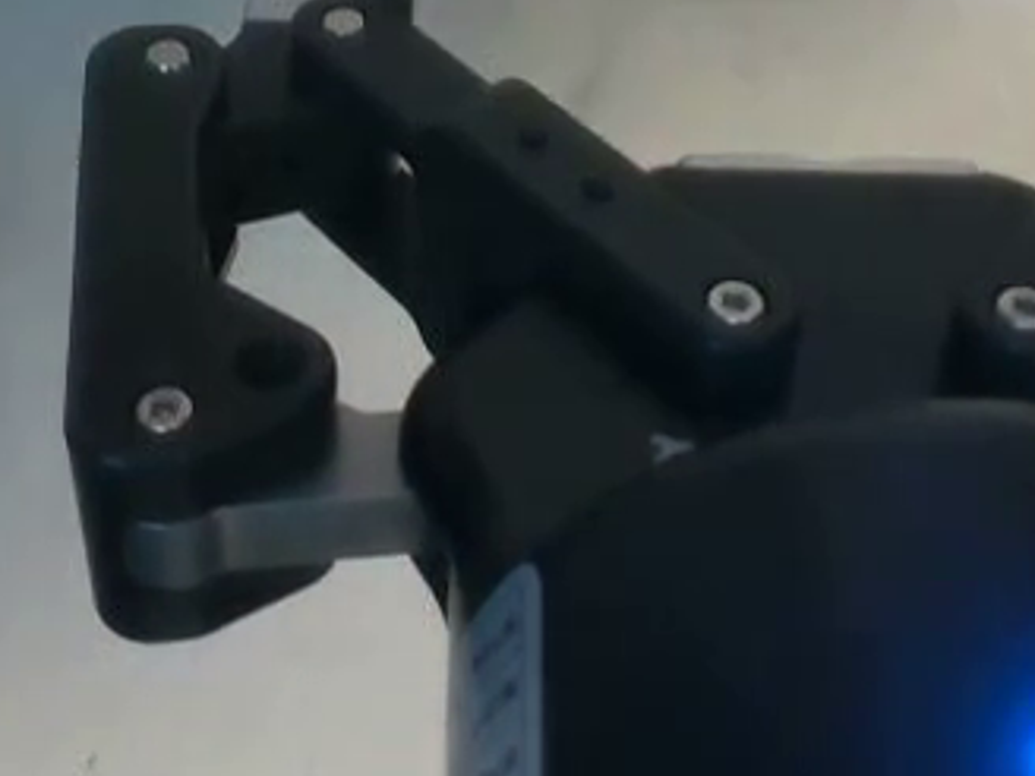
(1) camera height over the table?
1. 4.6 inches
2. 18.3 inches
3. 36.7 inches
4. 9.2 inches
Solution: 4
